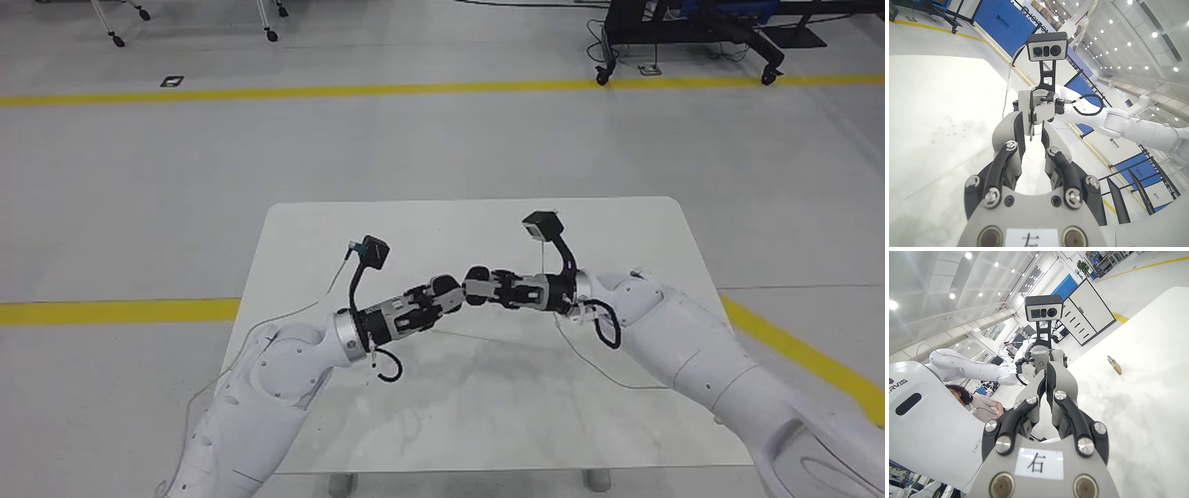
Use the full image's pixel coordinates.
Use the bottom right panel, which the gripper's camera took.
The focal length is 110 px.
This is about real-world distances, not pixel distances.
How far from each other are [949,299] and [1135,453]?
5388 millimetres

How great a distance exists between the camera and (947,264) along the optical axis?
253.3cm

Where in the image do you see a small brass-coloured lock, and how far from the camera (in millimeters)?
(1115, 365), 330 millimeters

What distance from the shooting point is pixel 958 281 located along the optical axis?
3.26m

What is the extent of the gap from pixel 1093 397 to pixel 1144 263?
454.3cm

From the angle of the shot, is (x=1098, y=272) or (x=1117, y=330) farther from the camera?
(x=1098, y=272)

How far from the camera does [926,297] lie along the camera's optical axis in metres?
2.78

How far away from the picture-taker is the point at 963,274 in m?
3.19

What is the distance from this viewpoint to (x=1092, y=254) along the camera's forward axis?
4.53 m

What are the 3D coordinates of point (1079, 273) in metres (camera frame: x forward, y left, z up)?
(5.291, -1.938, 4.924)

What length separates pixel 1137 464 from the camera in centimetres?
18.2

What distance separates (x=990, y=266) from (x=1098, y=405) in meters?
5.63

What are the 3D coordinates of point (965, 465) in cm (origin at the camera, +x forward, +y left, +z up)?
(30.5, 22.5, -28.4)

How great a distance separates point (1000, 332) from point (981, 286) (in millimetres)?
2157

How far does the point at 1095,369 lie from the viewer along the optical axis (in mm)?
445

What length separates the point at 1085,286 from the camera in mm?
1778

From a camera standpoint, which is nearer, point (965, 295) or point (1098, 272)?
point (965, 295)

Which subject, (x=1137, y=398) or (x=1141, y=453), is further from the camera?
(x=1137, y=398)
